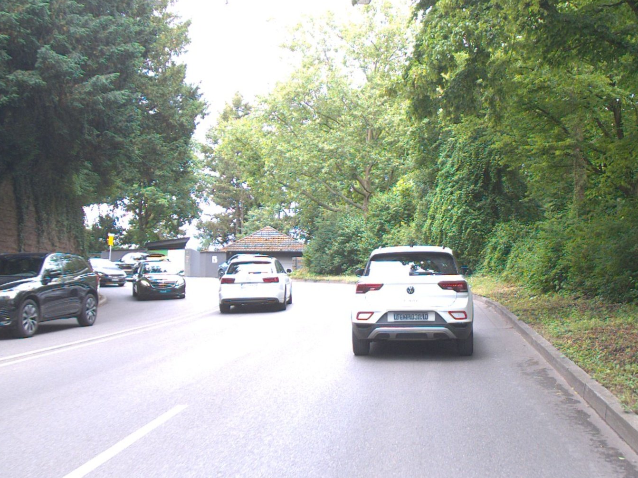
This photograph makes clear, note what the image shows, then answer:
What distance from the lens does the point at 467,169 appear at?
29.8 metres

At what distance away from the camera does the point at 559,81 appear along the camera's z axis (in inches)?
775

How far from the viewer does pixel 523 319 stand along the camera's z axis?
14584 millimetres

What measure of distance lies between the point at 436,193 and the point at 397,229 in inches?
146

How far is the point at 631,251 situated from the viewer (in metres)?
15.0

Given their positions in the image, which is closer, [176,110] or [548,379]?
[548,379]

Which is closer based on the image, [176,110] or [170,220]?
[176,110]

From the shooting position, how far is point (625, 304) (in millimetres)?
14916

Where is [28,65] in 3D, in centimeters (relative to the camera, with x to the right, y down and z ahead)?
(-730, -417, 1936)

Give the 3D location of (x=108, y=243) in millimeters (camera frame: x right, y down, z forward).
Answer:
(-15645, 316, 57135)

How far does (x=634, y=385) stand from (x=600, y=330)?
4126 millimetres

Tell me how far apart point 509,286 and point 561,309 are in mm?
8399

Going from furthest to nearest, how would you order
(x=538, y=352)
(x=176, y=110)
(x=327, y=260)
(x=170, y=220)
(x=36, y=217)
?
(x=170, y=220) → (x=327, y=260) → (x=176, y=110) → (x=36, y=217) → (x=538, y=352)

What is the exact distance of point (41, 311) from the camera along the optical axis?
50.5 ft

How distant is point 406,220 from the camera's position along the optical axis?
125 ft

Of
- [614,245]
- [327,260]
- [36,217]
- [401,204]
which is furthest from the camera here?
[327,260]

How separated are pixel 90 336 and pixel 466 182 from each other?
18.4 m

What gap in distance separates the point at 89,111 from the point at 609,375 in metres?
13.8

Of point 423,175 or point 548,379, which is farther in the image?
point 423,175

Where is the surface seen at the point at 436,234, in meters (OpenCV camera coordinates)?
(4.78, -0.17, 31.07)

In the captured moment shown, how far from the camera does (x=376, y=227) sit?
129ft

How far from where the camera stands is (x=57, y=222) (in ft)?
82.0

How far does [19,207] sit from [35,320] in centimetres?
791
